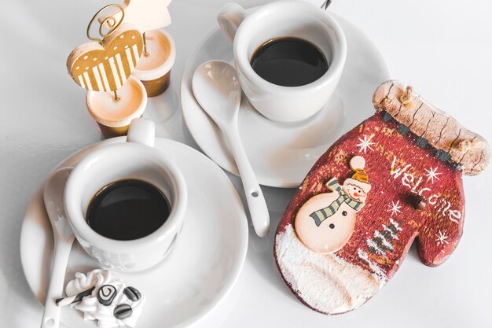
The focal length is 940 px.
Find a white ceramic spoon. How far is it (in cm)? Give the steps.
Pixel: (225, 116)
Edges: (207, 62), (266, 234)
Span in the image = √((266 − 207)² + (234 − 62)²) = 182 px
Physical span ≈ 10.9 cm
Depth = focal length × physical span / span in the image = 940 × 10.9 / 182 = 56.3 cm
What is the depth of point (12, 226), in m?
0.547
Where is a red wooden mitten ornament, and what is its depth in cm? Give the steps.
Pixel: (380, 210)
Edges: (296, 295), (452, 117)
Span in the image = √((452 − 296)² + (295 − 117)²) = 237 px
Physical span ≈ 13.4 cm
Depth = focal length × physical span / span in the image = 940 × 13.4 / 237 = 53.1 cm
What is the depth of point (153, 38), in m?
0.576
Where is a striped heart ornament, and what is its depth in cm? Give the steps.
Pixel: (106, 60)
Edges: (75, 80), (141, 38)
Span in the image = √((141 − 75)² + (80 − 38)²) = 78 px
Physical span ≈ 4.3 cm
Depth = focal length × physical span / span in the image = 940 × 4.3 / 78 = 51.8 cm
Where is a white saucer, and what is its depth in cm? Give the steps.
Pixel: (283, 139)
Edges: (193, 138), (388, 78)
Span in the image = √((388 − 193)² + (138 − 78)²) = 204 px
Physical span ≈ 12.4 cm
Depth = focal length × physical span / span in the image = 940 × 12.4 / 204 = 57.1 cm
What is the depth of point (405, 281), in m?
0.547
